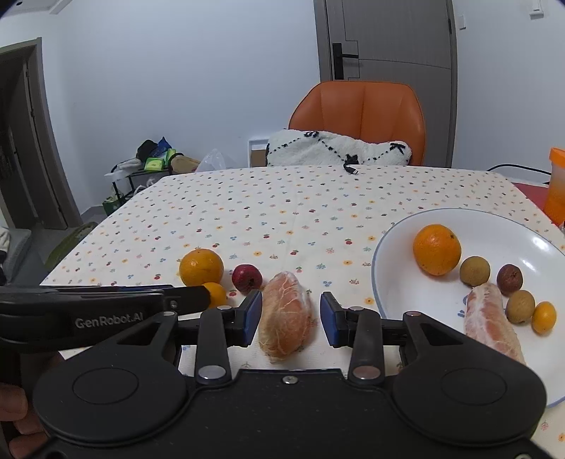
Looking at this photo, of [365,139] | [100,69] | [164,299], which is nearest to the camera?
[164,299]

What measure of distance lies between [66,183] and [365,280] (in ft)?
9.37

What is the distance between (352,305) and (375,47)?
1.62 meters

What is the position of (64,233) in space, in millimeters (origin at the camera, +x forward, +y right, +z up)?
(2003, -2367, -5)

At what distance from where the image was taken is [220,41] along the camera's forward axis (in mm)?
1321

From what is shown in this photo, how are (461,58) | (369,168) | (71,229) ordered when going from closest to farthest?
(369,168) < (461,58) < (71,229)

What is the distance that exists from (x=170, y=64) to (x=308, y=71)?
0.96 m

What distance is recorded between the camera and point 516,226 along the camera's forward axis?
191 mm

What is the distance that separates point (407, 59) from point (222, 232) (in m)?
1.61

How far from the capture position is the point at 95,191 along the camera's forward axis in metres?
2.08

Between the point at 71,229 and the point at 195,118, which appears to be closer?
the point at 195,118

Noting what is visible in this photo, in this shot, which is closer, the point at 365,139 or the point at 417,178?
the point at 417,178

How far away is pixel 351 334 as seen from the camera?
9.4cm

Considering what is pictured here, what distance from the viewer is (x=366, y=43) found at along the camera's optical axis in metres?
1.22

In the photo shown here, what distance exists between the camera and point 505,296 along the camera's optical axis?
6.33 inches

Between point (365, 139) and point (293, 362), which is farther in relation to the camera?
point (365, 139)

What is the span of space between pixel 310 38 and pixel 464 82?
967 mm

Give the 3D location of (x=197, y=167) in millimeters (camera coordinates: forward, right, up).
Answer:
(1662, -625, 439)

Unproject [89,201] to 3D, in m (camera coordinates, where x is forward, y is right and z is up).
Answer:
(2.152, -2.093, 0.330)

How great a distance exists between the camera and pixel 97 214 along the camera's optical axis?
85.56 inches

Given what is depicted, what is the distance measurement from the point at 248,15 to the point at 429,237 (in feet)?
5.70

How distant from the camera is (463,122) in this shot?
1262mm

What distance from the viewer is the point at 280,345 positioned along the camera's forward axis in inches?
5.88
